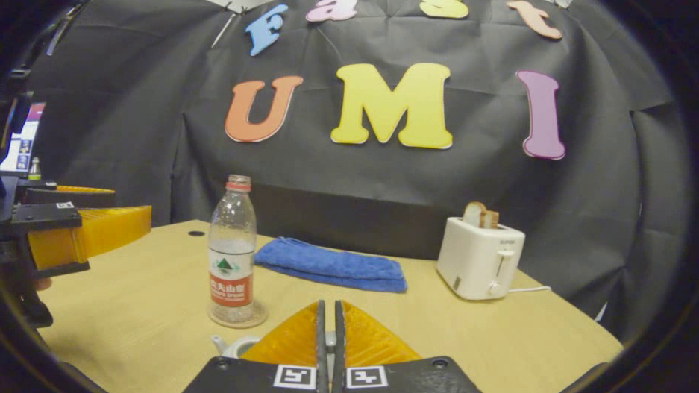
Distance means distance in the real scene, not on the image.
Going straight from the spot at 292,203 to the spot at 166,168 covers 662 millimetres.
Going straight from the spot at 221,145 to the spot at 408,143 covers 681 millimetres.
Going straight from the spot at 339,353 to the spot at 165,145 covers 1150 millimetres.
